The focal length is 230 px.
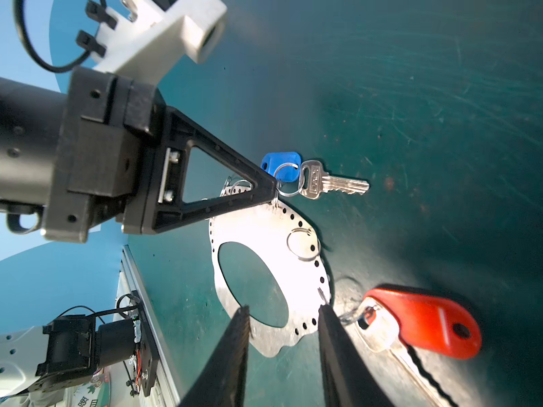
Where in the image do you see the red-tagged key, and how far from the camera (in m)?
[411, 317], 0.108 m

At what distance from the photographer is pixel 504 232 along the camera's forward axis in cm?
8.5

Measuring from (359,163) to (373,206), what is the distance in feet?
0.081

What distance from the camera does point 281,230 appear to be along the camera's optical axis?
18.2cm

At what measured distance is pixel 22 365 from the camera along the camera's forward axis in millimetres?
324

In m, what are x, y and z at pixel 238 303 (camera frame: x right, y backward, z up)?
(-0.031, -0.223, -0.087)

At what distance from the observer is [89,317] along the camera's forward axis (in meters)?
0.420

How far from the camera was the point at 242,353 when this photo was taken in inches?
3.34

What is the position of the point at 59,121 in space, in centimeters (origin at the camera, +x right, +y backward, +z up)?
(-9.3, -10.2, 3.4)

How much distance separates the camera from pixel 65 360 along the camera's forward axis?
361mm

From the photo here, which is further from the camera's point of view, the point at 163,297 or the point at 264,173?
the point at 163,297

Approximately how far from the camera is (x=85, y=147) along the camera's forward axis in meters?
0.092

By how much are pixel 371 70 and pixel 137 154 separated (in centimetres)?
13.6

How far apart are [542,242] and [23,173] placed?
208 mm

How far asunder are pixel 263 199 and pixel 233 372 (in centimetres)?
9.7

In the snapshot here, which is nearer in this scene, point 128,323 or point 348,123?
point 348,123

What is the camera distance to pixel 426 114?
4.18 inches

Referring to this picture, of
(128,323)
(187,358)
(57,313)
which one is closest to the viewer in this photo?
(187,358)
